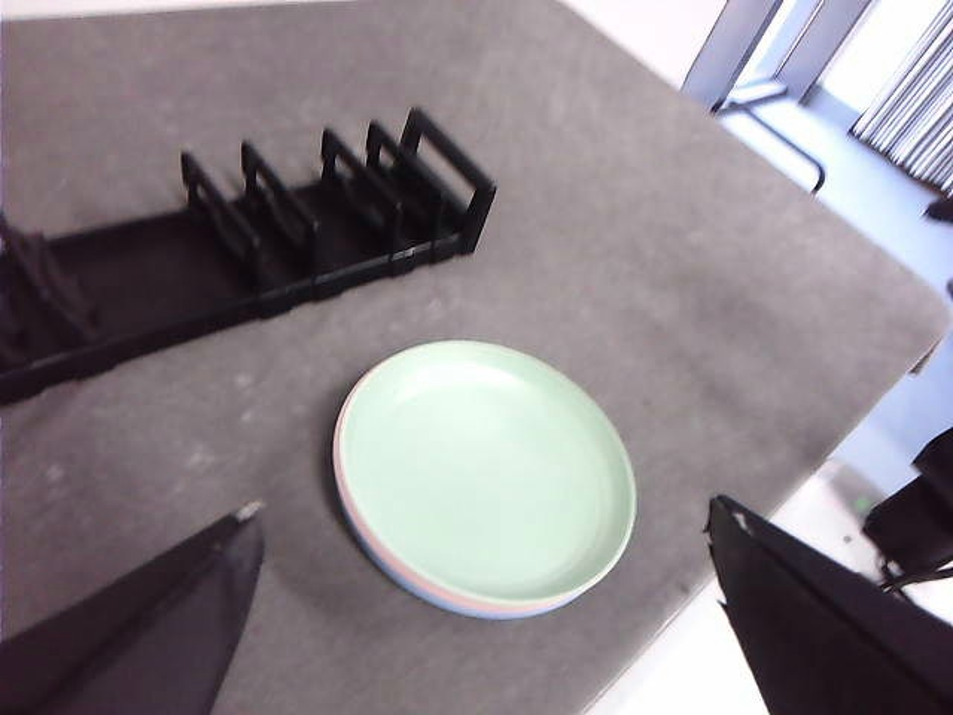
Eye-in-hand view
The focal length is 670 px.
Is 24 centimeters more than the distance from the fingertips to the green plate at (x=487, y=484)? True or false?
false
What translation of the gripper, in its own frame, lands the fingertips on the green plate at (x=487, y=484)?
left by 0.1 centimeters, down by 17.7 centimeters and forward by 30.6 centimeters
